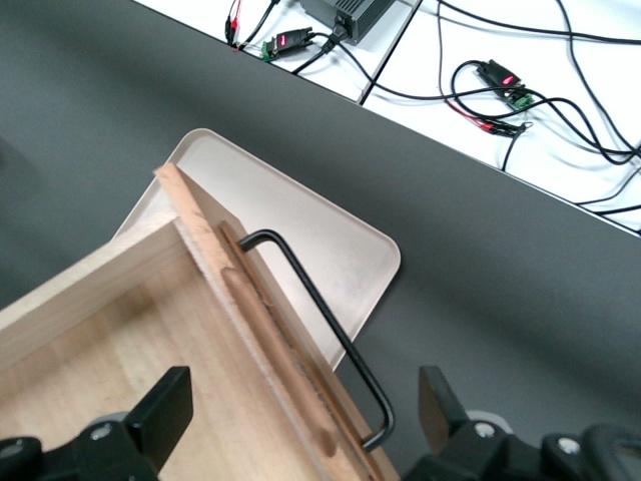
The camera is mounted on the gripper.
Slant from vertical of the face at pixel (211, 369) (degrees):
84°
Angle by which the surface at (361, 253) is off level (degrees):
1°
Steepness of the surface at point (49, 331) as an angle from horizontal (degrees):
89°
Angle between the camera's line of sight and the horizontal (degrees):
77°
